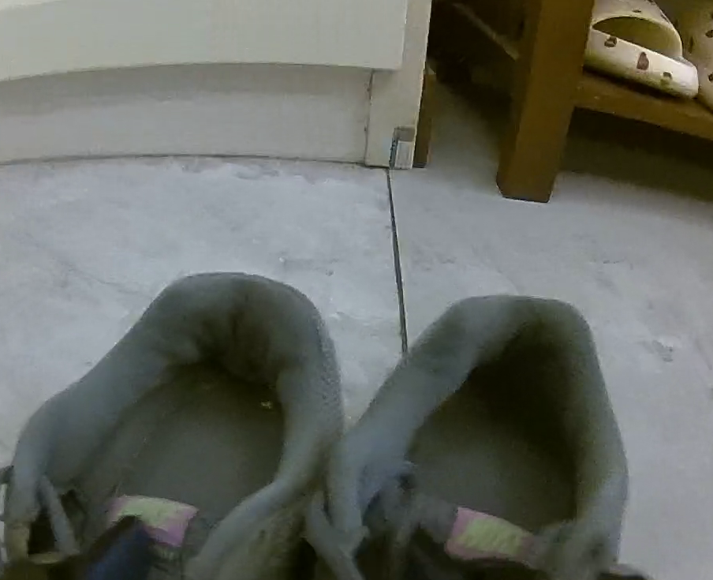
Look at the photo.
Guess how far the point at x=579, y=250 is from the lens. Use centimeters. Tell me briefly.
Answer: In this image, the depth of the point at x=579, y=250 is roughly 38.7cm.
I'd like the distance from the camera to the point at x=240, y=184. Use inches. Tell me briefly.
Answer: The distance from the camera to the point at x=240, y=184 is 16.2in.
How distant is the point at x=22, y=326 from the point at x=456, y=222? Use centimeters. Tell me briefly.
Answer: The distance from the point at x=456, y=222 to the point at x=22, y=326 is 27.7cm.
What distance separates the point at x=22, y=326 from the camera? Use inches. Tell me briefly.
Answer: In camera coordinates, the point at x=22, y=326 has a depth of 11.0in.
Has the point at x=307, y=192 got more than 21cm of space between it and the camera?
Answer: Yes
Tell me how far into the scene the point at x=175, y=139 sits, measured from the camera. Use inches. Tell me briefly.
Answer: The range from the camera to the point at x=175, y=139 is 16.9in.
